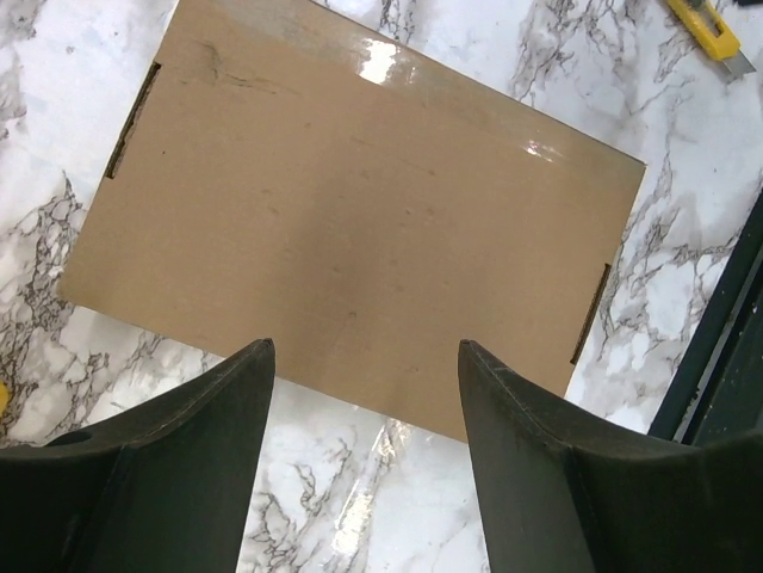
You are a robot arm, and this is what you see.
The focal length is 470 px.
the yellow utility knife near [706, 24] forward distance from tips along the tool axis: 28 centimeters
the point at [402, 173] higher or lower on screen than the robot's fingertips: Higher
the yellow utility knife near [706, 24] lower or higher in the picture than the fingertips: Higher
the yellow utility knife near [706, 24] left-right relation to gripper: Right
